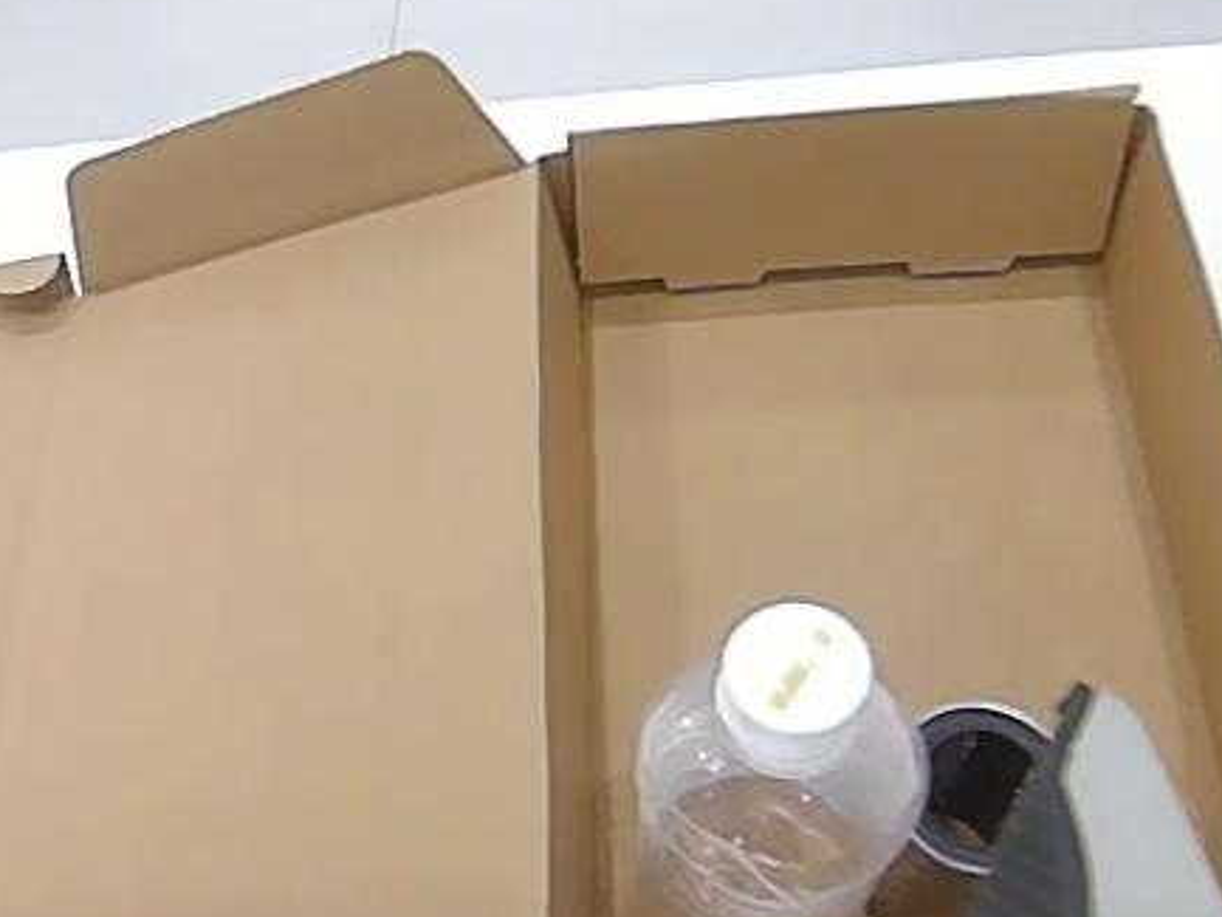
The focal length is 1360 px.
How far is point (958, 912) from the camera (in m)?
0.39
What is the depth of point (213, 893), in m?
0.42
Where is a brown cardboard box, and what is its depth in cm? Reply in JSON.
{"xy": [320, 526], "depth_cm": 47.0}
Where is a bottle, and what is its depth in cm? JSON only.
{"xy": [785, 774], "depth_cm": 28.4}
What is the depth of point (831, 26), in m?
1.74
